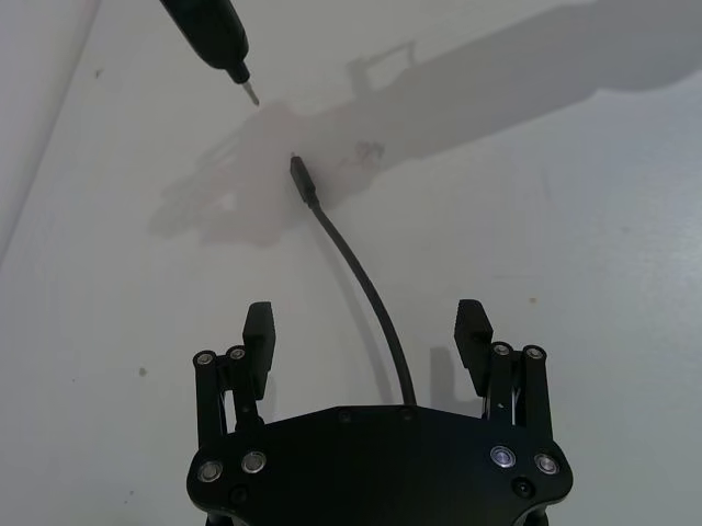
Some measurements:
Input: Need depth of the spot at pixel x=441, y=32 from the camera. [meters] Number only.
Output: 0.277
Input: How far is the spot at pixel x=422, y=233 from where the picture was taken? [meters] Number only.
Output: 0.219
Input: Would you say the point located at x=298, y=176 is behind the white table located at x=592, y=252, depth-wise, from the camera's view? (Y/N)
Output: Y
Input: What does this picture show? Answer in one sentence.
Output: It shows an open black gripper over a pale surface, with a dark cable between its fingers and a dark object with a thin pointed tip near the top.
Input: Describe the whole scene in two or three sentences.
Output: A black two-fingered gripper is open at the bottom of the view, above a pale, slightly marked surface. A dark cable runs up from behind the gripper and ends in a slim connector. Near the top, a dark tool-like object with a thin metal tip points down, and a large shadow falls across the surface.
Input: please estimate depth for the spot at pixel x=578, y=351
[meters] Number only.
Output: 0.178
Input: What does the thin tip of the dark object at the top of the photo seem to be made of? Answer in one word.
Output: Metal
